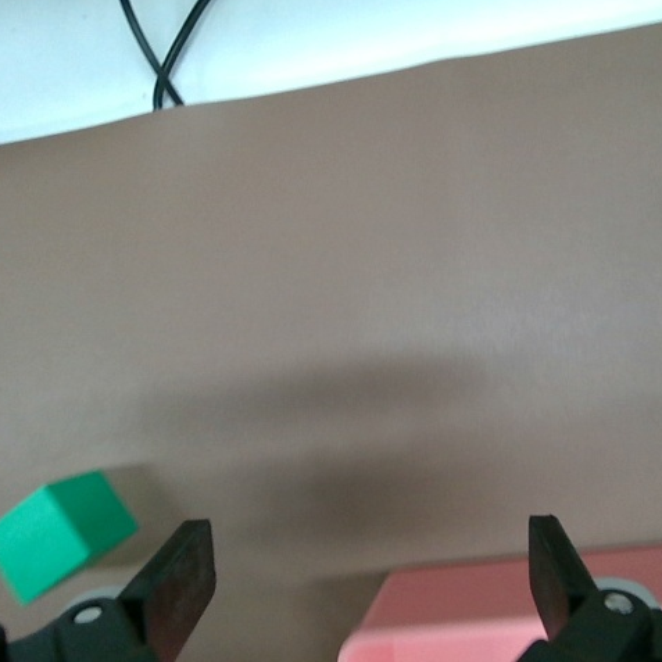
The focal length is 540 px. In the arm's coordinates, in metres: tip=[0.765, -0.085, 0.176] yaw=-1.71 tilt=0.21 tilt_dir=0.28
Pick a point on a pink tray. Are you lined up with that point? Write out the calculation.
Pink tray: at (454, 612)
Going straight down, the gripper lands at: (412, 446)
Error right in the image ≈ 0.025 m
Error up in the image ≈ -0.068 m
Image right, in the arm's axes = (cos(yaw), sin(yaw)) = (cos(-1.71), sin(-1.71)) = (-0.139, -0.990)
Image up, in the arm's axes = (-sin(yaw), cos(yaw)) = (0.990, -0.139)
Move = error right × image right + error up × image up = 0.025 × (-0.139, -0.990) + (-0.068) × (0.990, -0.139) = (-0.071, -0.015) m
New position = tip + move = (0.765, -0.085) + (-0.071, -0.015) = (0.694, -0.100) m
Length of the move = √((-0.071)² + (-0.015)²) = 0.073 m
Lined up (within 0.02 m)? 0.073 ≥ 0.02, so no
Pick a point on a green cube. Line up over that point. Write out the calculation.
Green cube: at (72, 519)
Going straight down, the gripper lands at: (412, 446)
Error right in the image ≈ -0.195 m
Error up in the image ≈ -0.035 m
Image right, in the arm's axes = (cos(yaw), sin(yaw)) = (cos(-1.71), sin(-1.71)) = (-0.139, -0.990)
Image up, in the arm's axes = (-sin(yaw), cos(yaw)) = (0.990, -0.139)
Move = error right × image right + error up × image up = -0.195 × (-0.139, -0.990) + (-0.035) × (0.990, -0.139) = (-0.008, 0.198) m
New position = tip + move = (0.765, -0.085) + (-0.008, 0.198) = (0.757, 0.113) m
Length of the move = √((-0.008)² + 0.198²) = 0.198 m
Lined up to begin with (within 0.02 m)? 0.198 ≥ 0.02, so no
